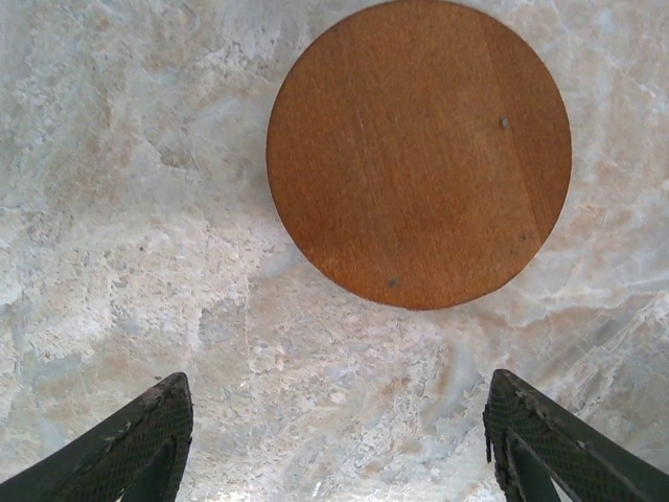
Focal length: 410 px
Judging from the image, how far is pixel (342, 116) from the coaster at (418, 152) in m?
My estimate is 0.030 m.
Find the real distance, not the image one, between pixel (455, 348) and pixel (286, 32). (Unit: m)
Just about 0.137 m.
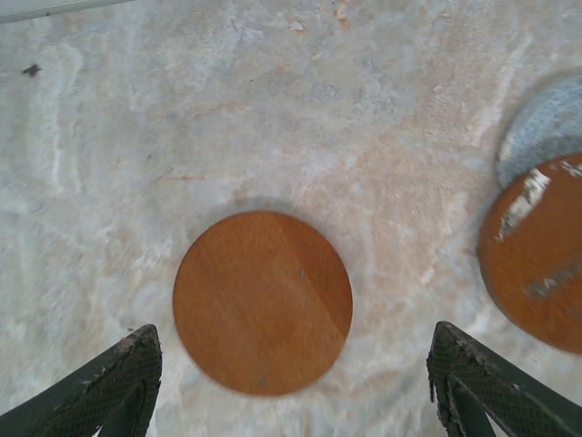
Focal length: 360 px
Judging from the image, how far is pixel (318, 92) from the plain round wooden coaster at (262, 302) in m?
My estimate is 0.138 m.
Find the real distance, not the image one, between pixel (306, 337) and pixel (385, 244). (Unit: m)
Just about 0.072 m.
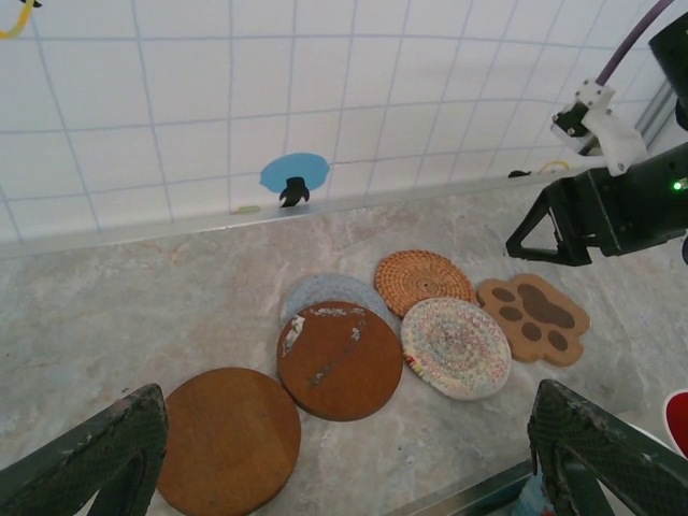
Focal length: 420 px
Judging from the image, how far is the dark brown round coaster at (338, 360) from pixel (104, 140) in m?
My estimate is 0.316 m.
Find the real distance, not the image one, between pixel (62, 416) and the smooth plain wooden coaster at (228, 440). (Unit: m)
Just about 0.127 m.
